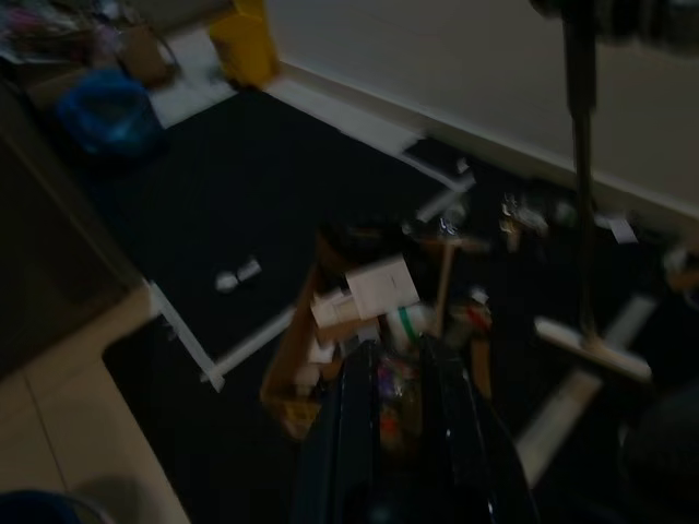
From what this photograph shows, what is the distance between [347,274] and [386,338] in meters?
0.141

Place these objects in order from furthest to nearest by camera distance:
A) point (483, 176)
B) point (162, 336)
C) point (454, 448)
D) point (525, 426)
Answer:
point (483, 176), point (162, 336), point (525, 426), point (454, 448)

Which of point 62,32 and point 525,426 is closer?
point 525,426

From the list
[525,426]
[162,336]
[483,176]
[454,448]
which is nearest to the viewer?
[454,448]

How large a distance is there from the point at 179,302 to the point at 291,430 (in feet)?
1.500

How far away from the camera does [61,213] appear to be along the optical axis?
87.4 centimetres

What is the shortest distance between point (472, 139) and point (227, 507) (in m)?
1.073

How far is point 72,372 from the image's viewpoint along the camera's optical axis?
3.124 ft

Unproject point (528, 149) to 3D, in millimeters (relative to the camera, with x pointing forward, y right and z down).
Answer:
(1151, 462, -293)

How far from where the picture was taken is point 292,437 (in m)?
0.781

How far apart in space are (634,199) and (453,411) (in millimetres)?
1127

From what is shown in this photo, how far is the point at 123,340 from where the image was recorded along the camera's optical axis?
0.990 meters

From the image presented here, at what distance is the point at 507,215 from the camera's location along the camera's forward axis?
1.085m

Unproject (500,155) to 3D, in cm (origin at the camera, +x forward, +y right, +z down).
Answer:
(121.5, 41.1, -29.1)

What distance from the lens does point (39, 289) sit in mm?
918

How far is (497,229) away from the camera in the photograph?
106.7cm

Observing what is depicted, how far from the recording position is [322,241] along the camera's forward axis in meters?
0.848

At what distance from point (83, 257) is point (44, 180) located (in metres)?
0.183

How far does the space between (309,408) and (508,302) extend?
1.583 ft

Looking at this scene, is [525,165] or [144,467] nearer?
[144,467]

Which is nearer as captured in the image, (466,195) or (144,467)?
(144,467)

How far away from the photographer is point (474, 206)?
1.131 m

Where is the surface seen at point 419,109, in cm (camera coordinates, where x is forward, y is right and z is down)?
(135.3, 20.9, -46.4)
